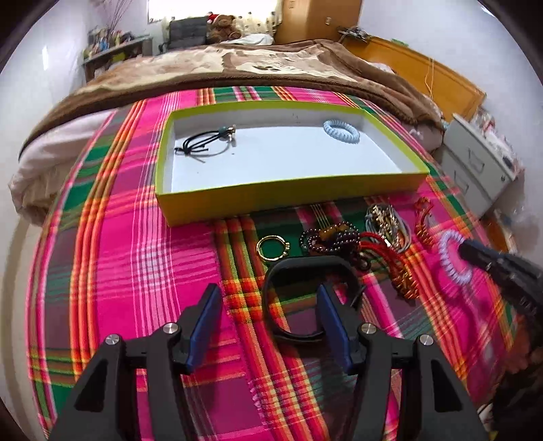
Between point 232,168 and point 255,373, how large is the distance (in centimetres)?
16.7

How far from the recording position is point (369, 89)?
19.61 inches

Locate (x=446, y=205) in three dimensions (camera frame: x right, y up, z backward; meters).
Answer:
(0.250, 0.040, -0.212)

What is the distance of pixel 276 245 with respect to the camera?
0.149m

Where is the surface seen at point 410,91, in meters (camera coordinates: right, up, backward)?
(0.684, 0.683, -0.646)

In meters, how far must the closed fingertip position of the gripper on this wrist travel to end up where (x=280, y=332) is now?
0.032

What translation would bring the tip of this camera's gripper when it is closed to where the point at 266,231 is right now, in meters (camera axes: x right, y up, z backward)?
(-0.001, 0.036, -0.023)

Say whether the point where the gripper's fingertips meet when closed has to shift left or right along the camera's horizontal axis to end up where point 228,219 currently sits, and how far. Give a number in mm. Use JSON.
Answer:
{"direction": "left", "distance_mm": 30}

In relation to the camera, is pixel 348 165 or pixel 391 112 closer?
pixel 348 165

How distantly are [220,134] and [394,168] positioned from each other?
220mm

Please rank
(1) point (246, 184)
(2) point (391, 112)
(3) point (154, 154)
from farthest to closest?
(2) point (391, 112) > (3) point (154, 154) > (1) point (246, 184)

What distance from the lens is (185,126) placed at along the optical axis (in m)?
0.212

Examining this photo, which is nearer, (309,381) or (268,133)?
(309,381)

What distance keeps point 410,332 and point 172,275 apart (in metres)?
0.177

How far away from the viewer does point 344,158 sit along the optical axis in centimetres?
21.9

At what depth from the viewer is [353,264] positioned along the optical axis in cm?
14.6

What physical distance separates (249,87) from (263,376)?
1.412 ft

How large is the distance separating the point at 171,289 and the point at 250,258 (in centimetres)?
5.7

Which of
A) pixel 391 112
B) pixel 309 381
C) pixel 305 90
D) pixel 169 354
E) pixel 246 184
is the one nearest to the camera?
pixel 169 354

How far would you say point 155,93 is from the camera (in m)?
0.371

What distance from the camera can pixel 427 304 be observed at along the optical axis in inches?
5.13

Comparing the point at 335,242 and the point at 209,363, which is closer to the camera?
the point at 209,363

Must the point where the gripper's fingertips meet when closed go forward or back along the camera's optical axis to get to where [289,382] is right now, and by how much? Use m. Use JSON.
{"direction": "back", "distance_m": 0.033}

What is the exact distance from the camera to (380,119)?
32.8cm

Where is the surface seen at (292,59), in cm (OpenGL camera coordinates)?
(14.7, 105.8, -93.5)

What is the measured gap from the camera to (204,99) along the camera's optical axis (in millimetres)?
285
